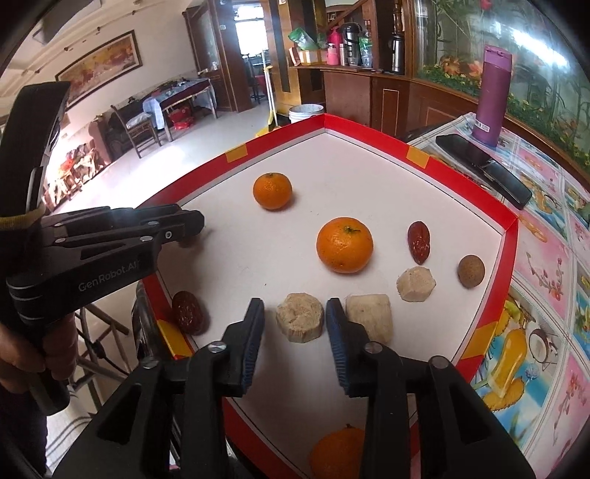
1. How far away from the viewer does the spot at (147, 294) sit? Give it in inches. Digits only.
4.6
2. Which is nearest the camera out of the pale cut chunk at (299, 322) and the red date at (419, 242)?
pale cut chunk
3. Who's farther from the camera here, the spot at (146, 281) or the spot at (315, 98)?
spot at (315, 98)
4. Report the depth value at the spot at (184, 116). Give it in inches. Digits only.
119.6
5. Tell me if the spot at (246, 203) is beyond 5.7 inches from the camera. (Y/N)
Y.
